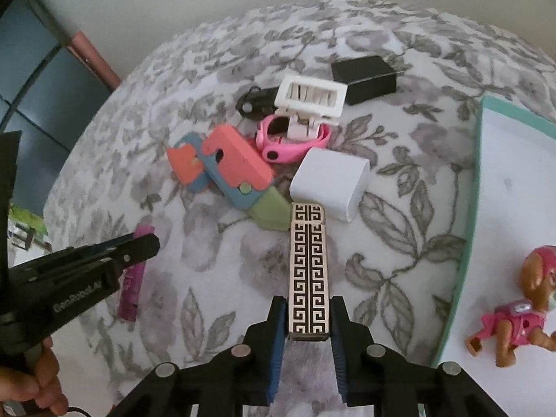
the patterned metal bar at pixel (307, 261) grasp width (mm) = 18
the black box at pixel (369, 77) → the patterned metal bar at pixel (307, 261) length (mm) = 169
